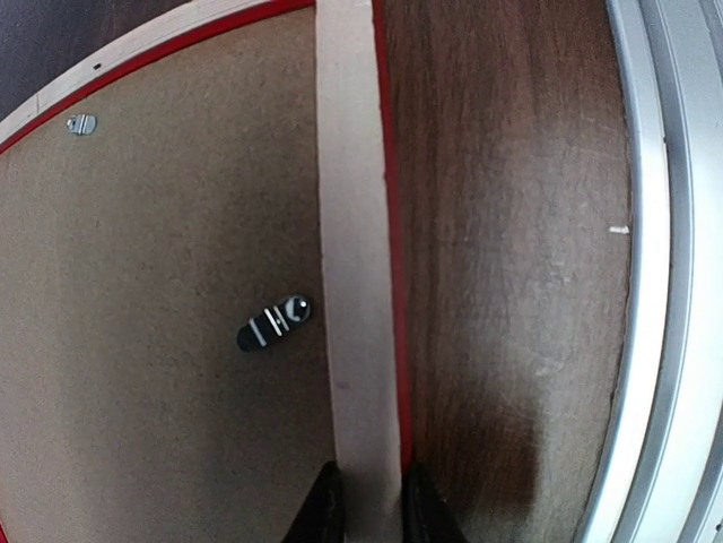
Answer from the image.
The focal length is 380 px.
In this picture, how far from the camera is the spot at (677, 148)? That's 3.2 inches.
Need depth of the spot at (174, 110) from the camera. I'd estimate 4.1 inches.
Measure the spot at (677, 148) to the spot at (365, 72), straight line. It's about 3.6 inches.
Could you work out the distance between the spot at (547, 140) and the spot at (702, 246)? approx 2.2 inches
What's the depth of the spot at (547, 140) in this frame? The camera is 3.6 inches from the spot at (547, 140).
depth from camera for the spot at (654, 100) Approximately 3.3 inches.
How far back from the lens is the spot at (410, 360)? 3.9 inches from the camera.
